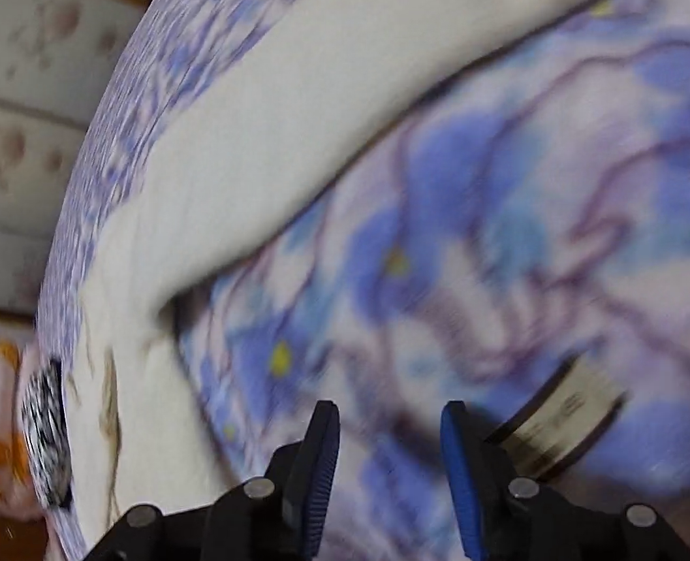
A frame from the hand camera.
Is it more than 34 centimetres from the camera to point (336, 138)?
No

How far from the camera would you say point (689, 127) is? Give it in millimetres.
About 80 millimetres

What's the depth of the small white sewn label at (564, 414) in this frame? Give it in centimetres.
About 9.6 centimetres

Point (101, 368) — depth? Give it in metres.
About 0.417 metres

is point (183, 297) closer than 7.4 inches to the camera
No

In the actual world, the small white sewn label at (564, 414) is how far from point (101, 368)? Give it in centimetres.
About 48.9 centimetres

